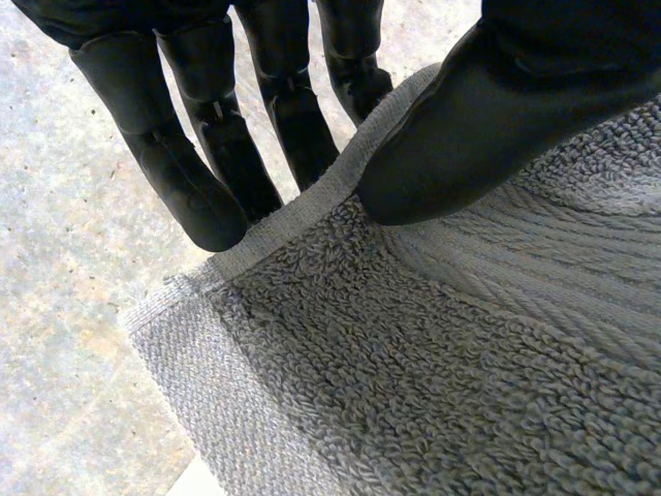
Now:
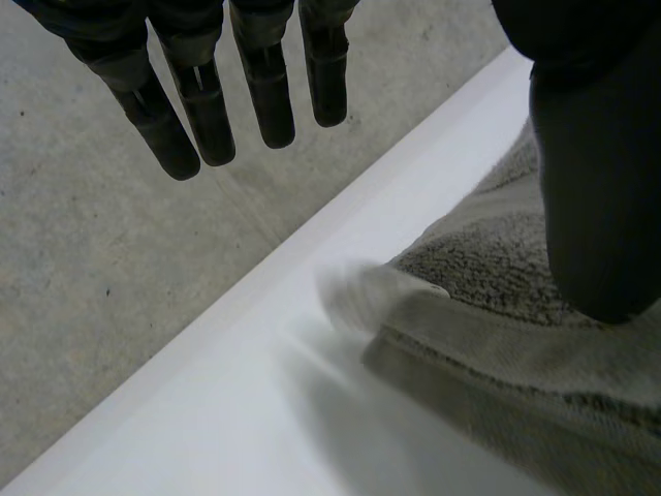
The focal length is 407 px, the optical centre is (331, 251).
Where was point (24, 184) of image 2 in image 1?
[105, 187]
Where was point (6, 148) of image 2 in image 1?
[82, 150]
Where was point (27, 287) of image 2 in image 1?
[125, 301]
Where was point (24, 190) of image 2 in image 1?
[106, 194]
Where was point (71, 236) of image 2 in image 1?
[162, 237]
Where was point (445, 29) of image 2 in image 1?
out of view
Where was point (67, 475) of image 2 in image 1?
out of view
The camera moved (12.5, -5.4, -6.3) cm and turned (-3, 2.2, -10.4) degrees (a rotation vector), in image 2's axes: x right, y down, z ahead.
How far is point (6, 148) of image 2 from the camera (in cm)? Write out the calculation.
In image 1: (82, 150)
Lens distortion: small
Corrected for the turn = (82, 150) rotated by (3, -2.2, 10.4) degrees = (81, 78)
Shift in x = 81 - 6 = 75 px
Pixels from centre = 81 - 331 = -250 px
Depth = (focal length * move right - pixels from centre * move ahead) / shift = (407 * 12.5 - (-250) * (-6.3)) / 75 = (5087.5 - 1575) / 75 = 3512.5 / 75 = 46.8 cm
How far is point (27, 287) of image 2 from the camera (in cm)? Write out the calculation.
In image 1: (125, 301)
Lens distortion: small
Corrected for the turn = (125, 301) rotated by (3, -2.2, 10.4) degrees = (102, 240)
Shift in x = 102 - 27 = 75 px
Pixels from centre = 102 - 331 = -229 px
Depth = (focal length * move right - pixels from centre * move ahead) / shift = (407 * 12.5 - (-229) * (-6.3)) / 75 = (5087.5 - 1442.7) / 75 = 3644.8 / 75 = 48.6 cm
